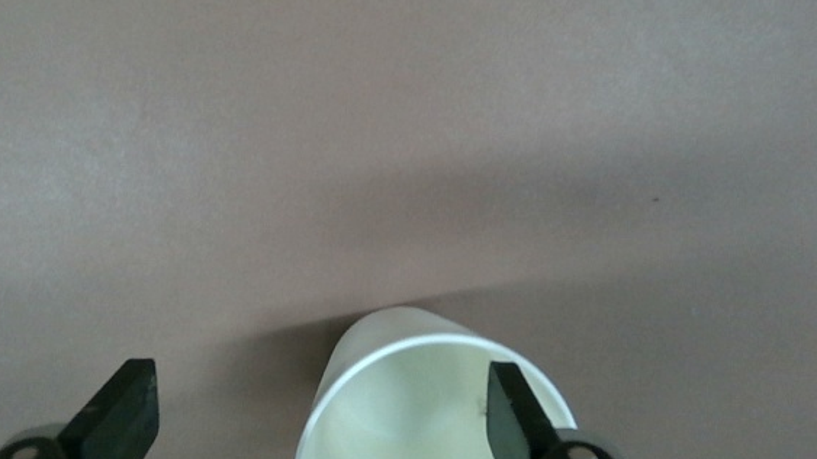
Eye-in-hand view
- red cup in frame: no
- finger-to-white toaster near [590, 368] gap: no white toaster visible
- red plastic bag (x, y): not in frame
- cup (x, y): [396, 435]
